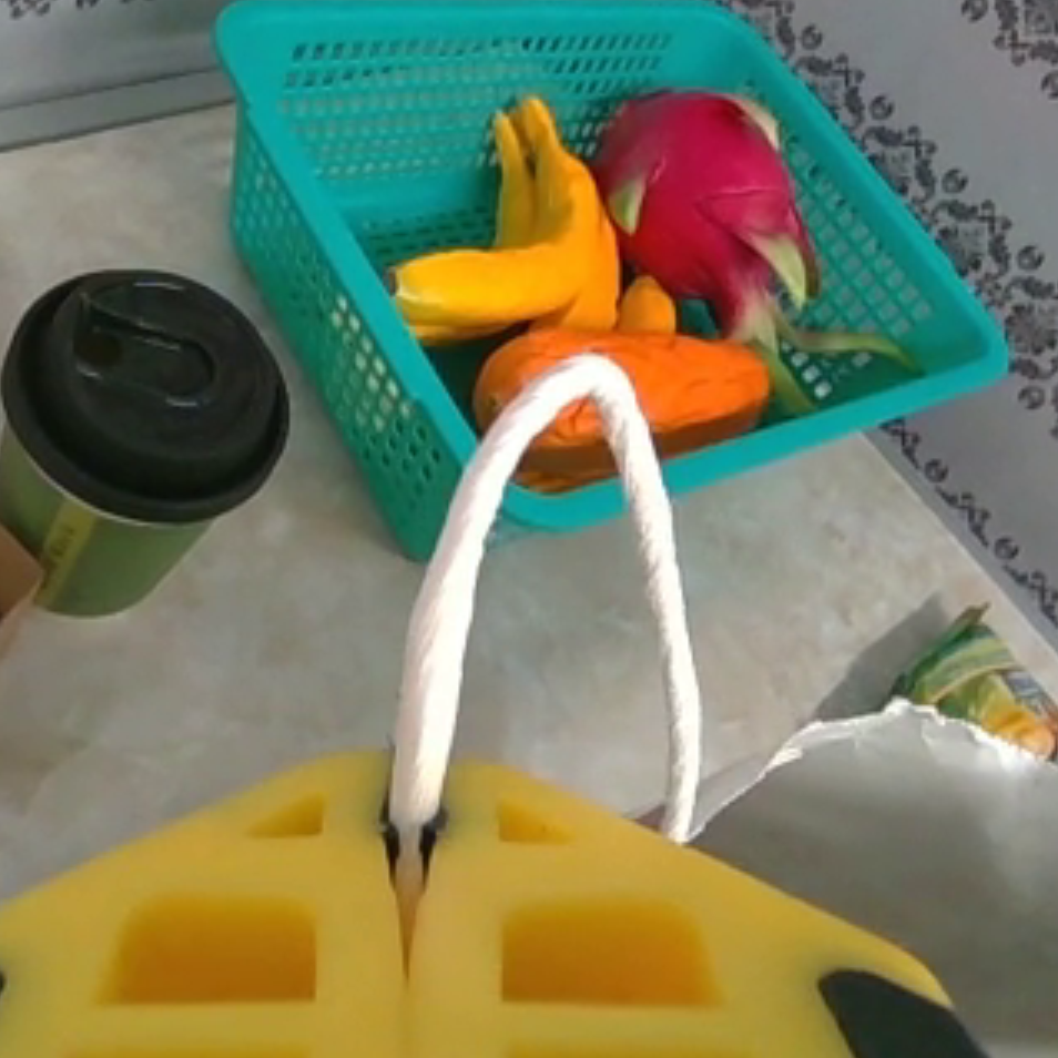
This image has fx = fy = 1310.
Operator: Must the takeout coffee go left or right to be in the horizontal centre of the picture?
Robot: Right.
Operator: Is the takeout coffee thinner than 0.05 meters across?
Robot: No.
